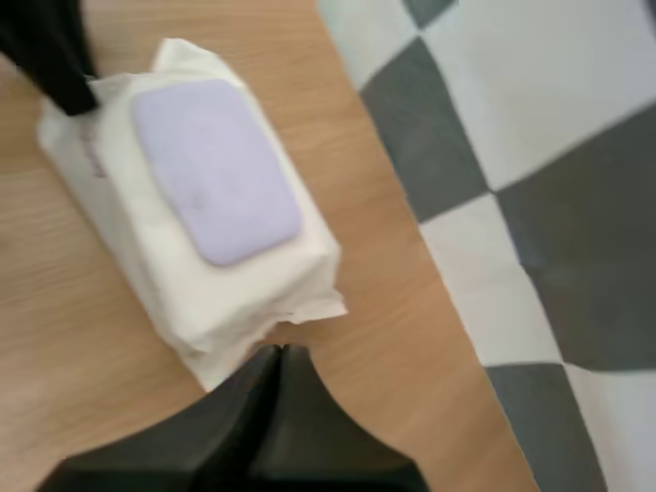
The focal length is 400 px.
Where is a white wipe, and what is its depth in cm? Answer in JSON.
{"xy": [210, 312], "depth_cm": 21.3}
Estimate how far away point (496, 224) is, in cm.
34.2
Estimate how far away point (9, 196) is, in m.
0.23
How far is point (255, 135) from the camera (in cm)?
23.1
